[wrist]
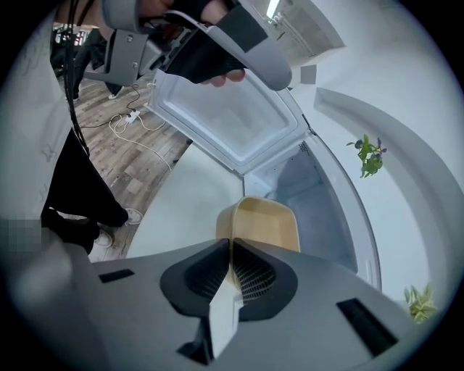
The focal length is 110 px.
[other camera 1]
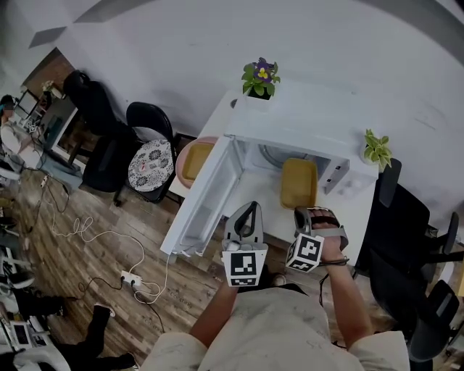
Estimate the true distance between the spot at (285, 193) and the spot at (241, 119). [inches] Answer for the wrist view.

13.9 inches

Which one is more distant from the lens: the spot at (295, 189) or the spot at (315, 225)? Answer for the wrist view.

the spot at (295, 189)

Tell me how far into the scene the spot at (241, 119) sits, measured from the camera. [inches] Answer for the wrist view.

9.3 inches

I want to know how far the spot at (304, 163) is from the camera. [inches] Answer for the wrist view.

12.0 inches

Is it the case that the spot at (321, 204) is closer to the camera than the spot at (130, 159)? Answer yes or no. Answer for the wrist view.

yes

